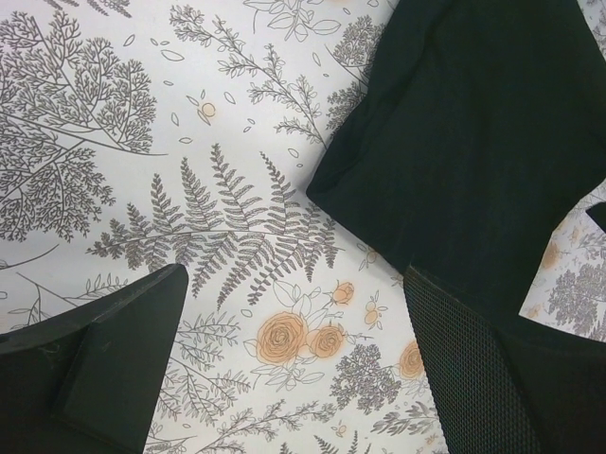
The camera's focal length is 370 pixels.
(1) The dark cloth near [470, 148] is to the right of the end effector, true? Answer yes or no.
Solution: yes
(2) Along the approach direction, how far is the dark cloth near [470, 148] past the fingertips, in centimeters?
Solution: 15.8 cm along the approach axis.
